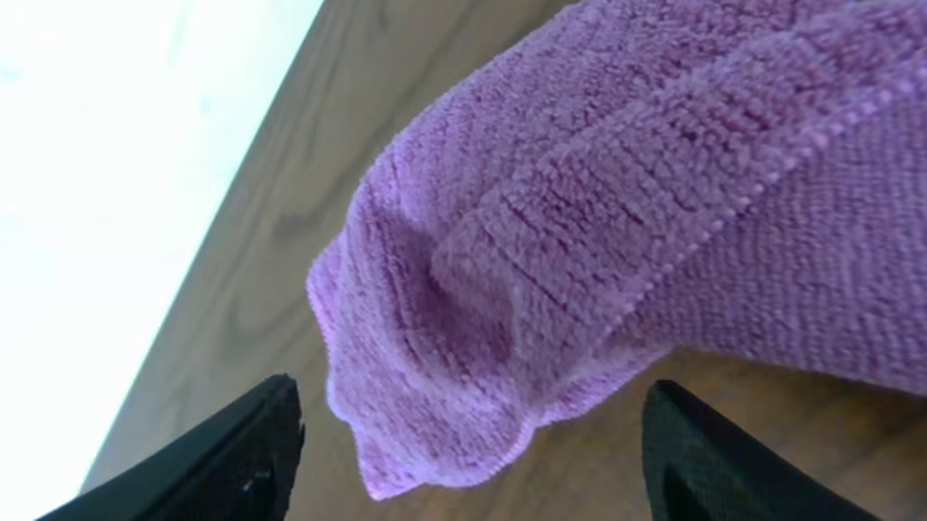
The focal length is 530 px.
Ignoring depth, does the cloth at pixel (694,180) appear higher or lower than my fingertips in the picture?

higher

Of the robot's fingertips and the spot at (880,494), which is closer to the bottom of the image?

the spot at (880,494)

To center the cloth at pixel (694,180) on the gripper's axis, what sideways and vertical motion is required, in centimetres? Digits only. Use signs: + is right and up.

(4, 4)

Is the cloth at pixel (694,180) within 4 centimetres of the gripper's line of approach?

no

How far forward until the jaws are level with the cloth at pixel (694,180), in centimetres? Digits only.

1

